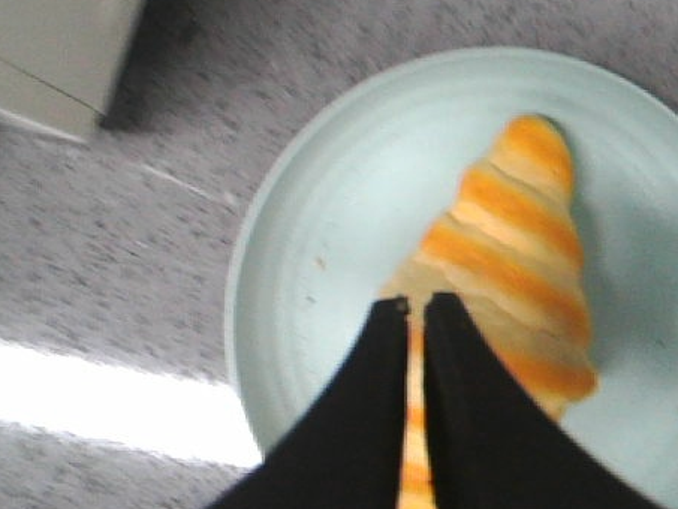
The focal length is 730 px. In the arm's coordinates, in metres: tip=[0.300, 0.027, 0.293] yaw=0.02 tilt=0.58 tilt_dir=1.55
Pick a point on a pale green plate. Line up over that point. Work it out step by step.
Pale green plate: pixel (328, 258)
Going straight down, the gripper lands at: (413, 330)
Error right in the picture ≈ -0.033 m
Error up in the picture ≈ 0.030 m
Picture right, in the arm's axes = (cos(yaw), sin(yaw)) = (cos(0.02), sin(0.02)) = (1.000, 0.020)
Picture up, in the arm's axes = (-sin(yaw), cos(yaw)) = (-0.020, 1.000)
Move = error right · picture right + error up · picture up = -0.033 · (1.000, 0.020) + 0.030 · (-0.020, 1.000) = (-0.034, 0.029) m
New position = tip + move = (0.300, 0.027) + (-0.034, 0.029) = (0.266, 0.056) m
Distance to move = √((-0.034)² + 0.029²) = 0.045 m
Already lined up (within 0.02 m)? 0.045 ≥ 0.02, so no
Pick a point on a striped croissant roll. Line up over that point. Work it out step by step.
Striped croissant roll: pixel (512, 258)
Going straight down, the gripper lands at: (413, 330)
Error right in the picture ≈ 0.035 m
Error up in the picture ≈ 0.024 m
Picture right, in the arm's axes = (cos(yaw), sin(yaw)) = (cos(0.02), sin(0.02)) = (1.000, 0.020)
Picture up, in the arm's axes = (-sin(yaw), cos(yaw)) = (-0.020, 1.000)
Move = error right · picture right + error up · picture up = 0.035 · (1.000, 0.020) + 0.024 · (-0.020, 1.000) = (0.035, 0.025) m
New position = tip + move = (0.300, 0.027) + (0.035, 0.025) = (0.335, 0.052) m
Distance to move = √(0.035² + 0.025²) = 0.043 m
Already lined up (within 0.02 m)? 0.043 ≥ 0.02, so no
